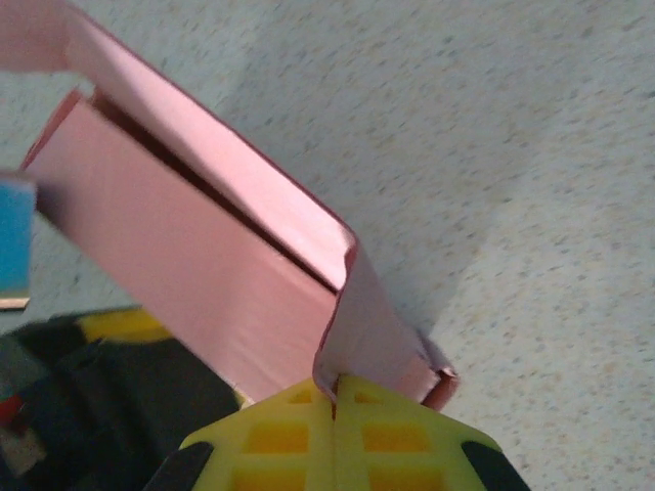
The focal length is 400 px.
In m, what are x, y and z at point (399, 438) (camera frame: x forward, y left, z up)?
(0.072, -0.013, -0.034)

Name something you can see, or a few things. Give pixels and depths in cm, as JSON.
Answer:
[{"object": "paper box", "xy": [194, 256], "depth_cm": 12.5}]

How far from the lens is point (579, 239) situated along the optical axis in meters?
0.202

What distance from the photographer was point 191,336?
126 millimetres

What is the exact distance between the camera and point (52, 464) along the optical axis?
11.2 centimetres

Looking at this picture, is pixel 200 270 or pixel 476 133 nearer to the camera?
pixel 200 270

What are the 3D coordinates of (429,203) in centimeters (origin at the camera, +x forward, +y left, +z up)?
(21.4, -5.4, 2.5)

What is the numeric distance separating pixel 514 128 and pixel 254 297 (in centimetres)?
17.1

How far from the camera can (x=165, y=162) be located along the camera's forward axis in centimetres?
13.1

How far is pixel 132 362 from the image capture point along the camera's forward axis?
0.127 meters

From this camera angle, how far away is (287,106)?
232 mm

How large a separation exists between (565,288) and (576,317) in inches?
0.59

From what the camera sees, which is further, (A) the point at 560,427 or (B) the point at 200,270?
(A) the point at 560,427

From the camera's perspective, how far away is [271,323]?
121 mm

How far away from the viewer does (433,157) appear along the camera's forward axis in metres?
0.217

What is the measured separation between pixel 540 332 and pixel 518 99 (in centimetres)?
12.3

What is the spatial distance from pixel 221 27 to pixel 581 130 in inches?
8.44

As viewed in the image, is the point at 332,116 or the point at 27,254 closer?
the point at 27,254
